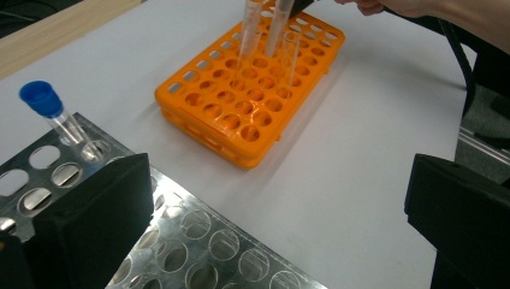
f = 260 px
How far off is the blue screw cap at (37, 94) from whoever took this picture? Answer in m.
Roughly 0.151 m.

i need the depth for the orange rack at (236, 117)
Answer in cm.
25.7 cm, roughly.

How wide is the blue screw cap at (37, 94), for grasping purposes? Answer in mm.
I'd put it at 15 mm.

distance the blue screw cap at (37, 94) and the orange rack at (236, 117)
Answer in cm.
My estimate is 15.2 cm.

